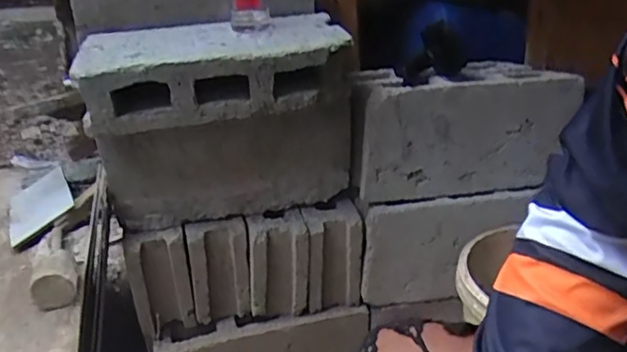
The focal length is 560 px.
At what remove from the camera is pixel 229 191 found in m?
0.948

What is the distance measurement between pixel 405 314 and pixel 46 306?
0.898 meters

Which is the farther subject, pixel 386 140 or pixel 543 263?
pixel 386 140

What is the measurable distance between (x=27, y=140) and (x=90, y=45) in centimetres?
179.3

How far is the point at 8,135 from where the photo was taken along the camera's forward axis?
2.407 metres

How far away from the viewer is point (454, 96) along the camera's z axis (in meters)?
0.969

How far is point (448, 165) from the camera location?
1.005 metres

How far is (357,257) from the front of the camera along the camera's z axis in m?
1.034

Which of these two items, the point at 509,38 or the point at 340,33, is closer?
the point at 340,33

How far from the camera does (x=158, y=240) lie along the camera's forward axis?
3.044ft

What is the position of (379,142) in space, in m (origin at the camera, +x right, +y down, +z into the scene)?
(0.111, -0.057, 0.948)

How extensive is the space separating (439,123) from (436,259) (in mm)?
250

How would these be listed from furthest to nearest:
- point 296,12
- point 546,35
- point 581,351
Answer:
point 546,35, point 296,12, point 581,351

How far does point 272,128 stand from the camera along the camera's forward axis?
2.919 feet

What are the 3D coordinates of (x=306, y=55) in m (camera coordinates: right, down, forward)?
(-0.010, -0.177, 0.825)

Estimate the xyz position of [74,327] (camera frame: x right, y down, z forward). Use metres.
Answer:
(-0.575, 0.366, 1.353)

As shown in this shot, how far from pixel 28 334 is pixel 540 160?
3.834 feet

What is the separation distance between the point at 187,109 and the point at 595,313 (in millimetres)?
615

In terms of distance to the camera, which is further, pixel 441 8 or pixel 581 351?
pixel 441 8

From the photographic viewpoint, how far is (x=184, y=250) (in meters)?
0.944

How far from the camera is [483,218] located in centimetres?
103.1

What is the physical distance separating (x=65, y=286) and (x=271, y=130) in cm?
83.7

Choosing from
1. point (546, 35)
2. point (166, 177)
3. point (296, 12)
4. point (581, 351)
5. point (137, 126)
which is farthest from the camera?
point (546, 35)
